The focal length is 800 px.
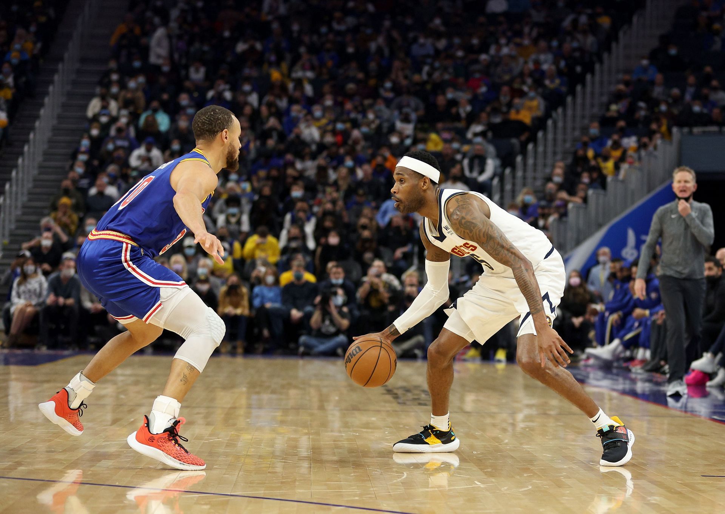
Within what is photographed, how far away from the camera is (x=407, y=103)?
58.2ft

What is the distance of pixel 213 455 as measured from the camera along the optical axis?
14.5 feet

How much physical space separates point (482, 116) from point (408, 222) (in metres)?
4.59

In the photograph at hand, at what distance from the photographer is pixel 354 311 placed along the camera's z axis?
11.8m

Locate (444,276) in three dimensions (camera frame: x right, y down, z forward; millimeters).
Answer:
(502, 117, 4887)

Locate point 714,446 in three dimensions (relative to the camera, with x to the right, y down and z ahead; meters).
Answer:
(2.19, 1.18, 4.94)

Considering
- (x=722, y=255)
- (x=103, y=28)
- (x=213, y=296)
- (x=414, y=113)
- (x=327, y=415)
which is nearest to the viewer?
(x=327, y=415)

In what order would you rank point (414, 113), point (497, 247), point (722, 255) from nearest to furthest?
point (497, 247) < point (722, 255) < point (414, 113)

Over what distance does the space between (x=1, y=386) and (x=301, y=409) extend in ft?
9.26

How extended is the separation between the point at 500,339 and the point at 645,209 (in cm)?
430

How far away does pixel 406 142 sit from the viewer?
16219 mm

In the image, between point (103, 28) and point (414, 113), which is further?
point (103, 28)

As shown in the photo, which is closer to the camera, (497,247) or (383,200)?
(497,247)

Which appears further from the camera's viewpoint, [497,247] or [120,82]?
[120,82]

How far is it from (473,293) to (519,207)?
9.27 meters

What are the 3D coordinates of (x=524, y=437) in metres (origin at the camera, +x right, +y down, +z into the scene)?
(1.05, 1.17, 5.16)

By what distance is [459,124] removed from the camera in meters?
17.1

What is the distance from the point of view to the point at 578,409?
21.1 feet

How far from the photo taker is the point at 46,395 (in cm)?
651

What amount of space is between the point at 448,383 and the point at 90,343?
897 cm

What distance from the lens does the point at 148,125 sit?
55.1 feet

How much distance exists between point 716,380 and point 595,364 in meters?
2.93

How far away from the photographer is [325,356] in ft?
38.1
